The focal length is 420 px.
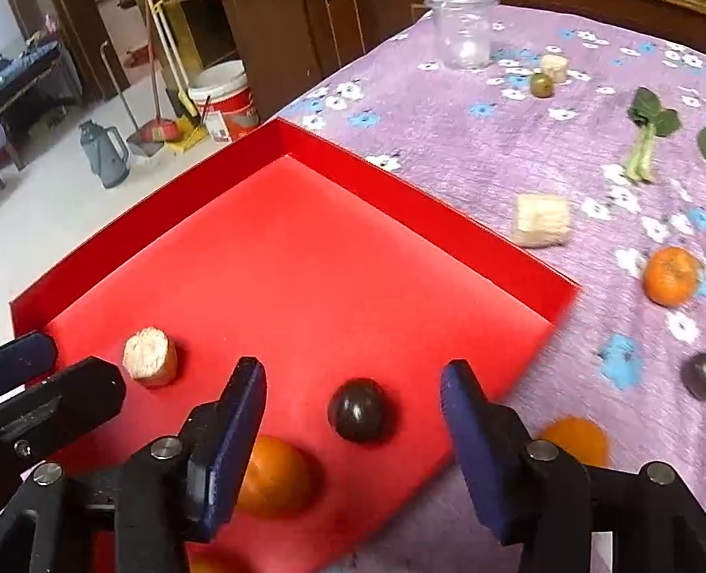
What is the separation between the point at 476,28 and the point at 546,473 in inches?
16.40

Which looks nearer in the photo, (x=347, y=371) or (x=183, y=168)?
(x=347, y=371)

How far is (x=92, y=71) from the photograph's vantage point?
103.79 inches

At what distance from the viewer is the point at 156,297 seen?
237 mm

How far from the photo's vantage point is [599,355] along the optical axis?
0.582ft

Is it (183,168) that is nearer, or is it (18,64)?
(183,168)

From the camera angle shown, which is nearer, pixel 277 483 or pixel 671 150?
pixel 277 483

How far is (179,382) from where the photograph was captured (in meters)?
0.200

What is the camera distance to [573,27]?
1.437 feet

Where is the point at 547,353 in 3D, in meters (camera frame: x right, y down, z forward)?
(0.094, 0.033, 0.186)

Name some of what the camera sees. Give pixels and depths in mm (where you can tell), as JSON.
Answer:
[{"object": "dark round fruit", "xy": [359, 409], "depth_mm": 165}, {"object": "clear jar", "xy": [461, 24]}, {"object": "red tray", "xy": [289, 136], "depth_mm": 284}]

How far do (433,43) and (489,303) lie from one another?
1.240ft

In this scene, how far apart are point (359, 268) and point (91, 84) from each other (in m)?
3.785

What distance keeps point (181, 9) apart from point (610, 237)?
206.4 centimetres

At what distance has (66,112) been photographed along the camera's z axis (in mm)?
2975

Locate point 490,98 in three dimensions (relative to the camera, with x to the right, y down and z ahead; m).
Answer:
(0.126, -0.169, 0.338)

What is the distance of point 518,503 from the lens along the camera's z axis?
67 millimetres

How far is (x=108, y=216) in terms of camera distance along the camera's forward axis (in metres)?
1.708
